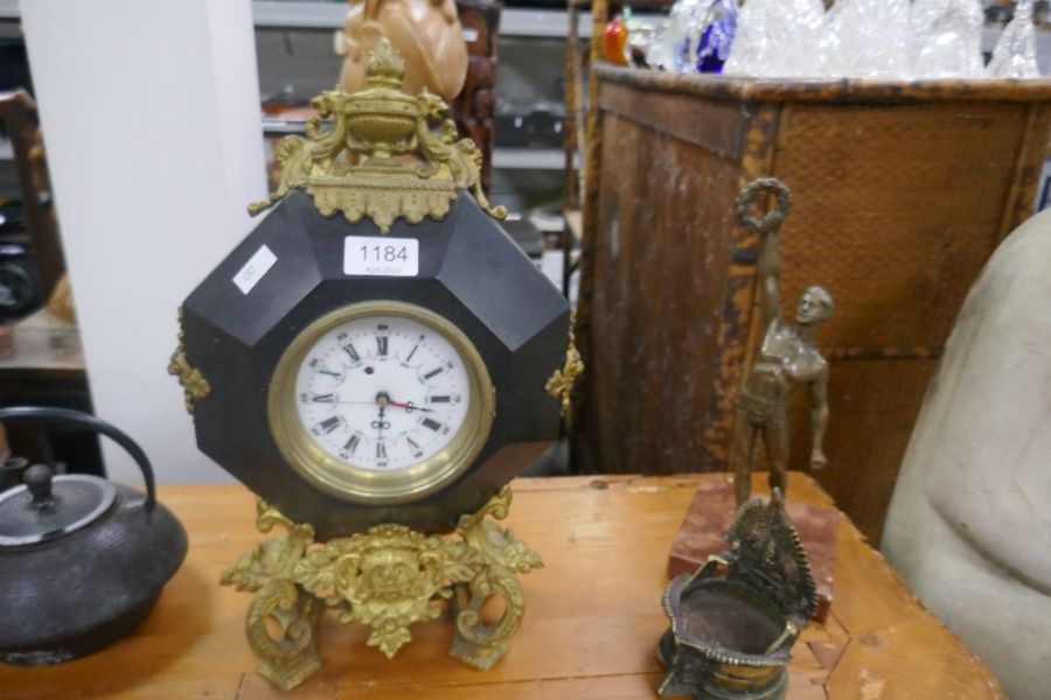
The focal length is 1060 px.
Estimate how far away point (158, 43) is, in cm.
96.2
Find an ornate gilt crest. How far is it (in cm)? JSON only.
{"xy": [382, 153], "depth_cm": 73.1}
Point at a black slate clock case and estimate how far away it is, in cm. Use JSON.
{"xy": [319, 288], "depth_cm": 69.8}
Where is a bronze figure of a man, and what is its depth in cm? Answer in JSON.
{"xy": [777, 357], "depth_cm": 84.7}
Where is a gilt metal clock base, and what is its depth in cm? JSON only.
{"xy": [380, 588], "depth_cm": 77.9}
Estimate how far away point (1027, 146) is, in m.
0.992
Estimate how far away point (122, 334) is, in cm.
107.2
